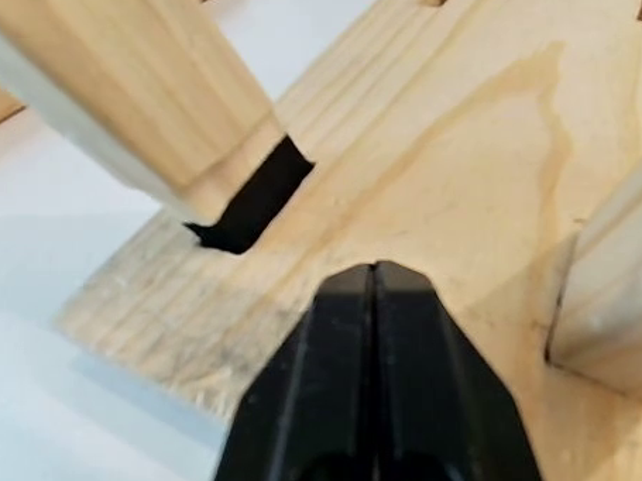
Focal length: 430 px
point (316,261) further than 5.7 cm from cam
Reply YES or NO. YES
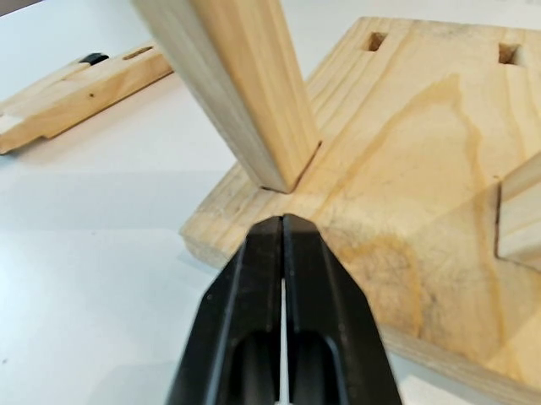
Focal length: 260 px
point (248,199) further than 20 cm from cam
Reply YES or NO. NO
